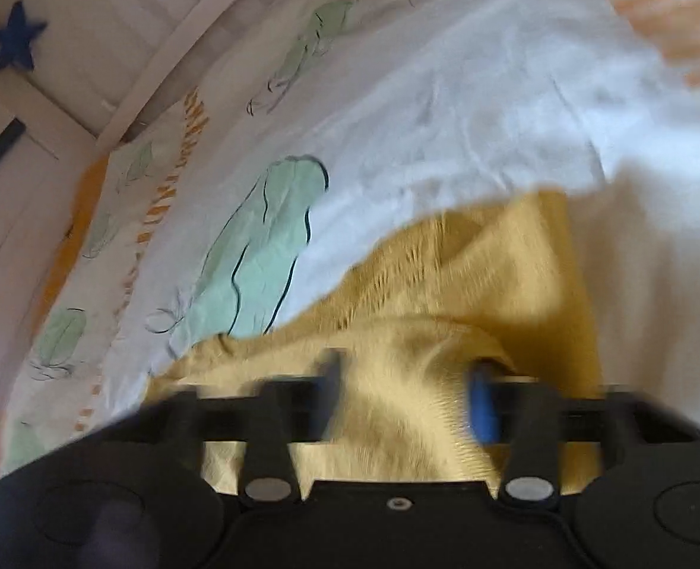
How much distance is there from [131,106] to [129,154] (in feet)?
0.480

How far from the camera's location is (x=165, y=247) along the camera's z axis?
2.082ft

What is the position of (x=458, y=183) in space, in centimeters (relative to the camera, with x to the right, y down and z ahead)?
(5.7, -5.4, 22.8)

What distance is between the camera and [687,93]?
5.23 inches

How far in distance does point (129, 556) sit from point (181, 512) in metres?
0.011

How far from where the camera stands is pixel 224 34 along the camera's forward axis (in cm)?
93.5

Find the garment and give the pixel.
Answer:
(455, 284)

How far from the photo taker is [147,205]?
848 mm

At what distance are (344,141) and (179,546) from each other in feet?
1.137

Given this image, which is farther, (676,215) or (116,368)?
(116,368)

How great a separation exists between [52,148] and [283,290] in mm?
1228

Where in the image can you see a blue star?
(16, 44)

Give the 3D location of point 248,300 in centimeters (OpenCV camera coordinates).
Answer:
(-8.3, 1.4, 35.5)

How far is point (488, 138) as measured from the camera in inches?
8.89

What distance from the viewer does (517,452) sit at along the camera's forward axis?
65mm

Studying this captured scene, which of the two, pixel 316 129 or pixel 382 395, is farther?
pixel 316 129

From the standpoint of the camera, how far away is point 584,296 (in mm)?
134

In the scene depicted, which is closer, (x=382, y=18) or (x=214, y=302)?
(x=214, y=302)

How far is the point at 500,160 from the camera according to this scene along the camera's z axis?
213 mm
